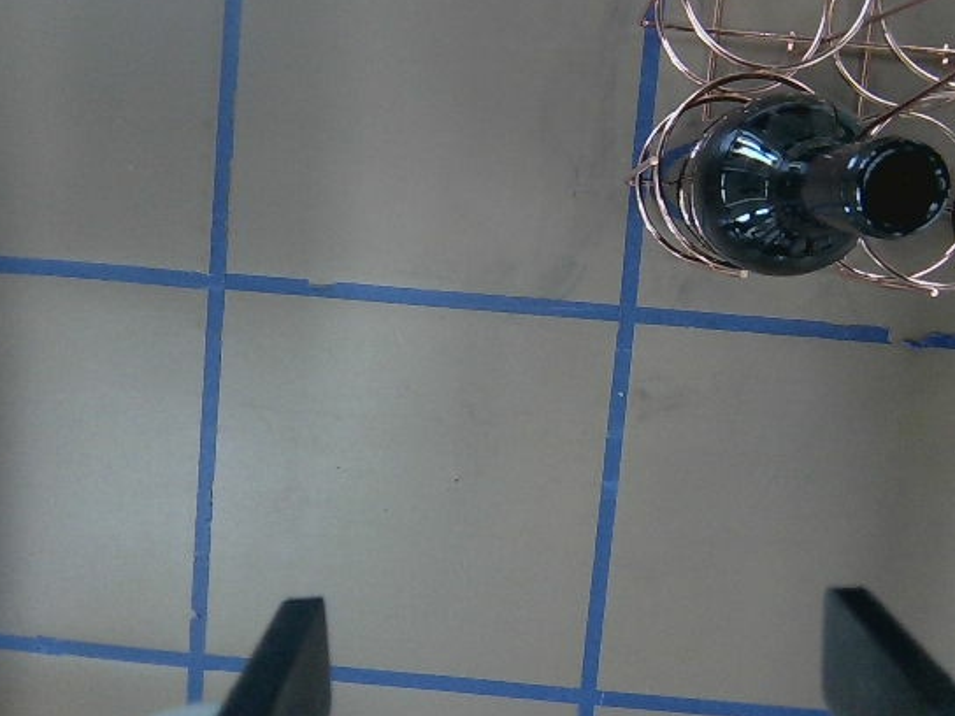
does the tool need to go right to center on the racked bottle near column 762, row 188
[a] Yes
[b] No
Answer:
a
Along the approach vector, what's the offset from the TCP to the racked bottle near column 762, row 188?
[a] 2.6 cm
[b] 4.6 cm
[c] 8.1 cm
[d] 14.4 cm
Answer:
d
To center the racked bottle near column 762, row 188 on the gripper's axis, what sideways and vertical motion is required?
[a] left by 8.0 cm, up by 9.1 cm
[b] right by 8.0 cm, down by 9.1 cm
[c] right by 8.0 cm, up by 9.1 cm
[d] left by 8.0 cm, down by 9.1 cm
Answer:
c
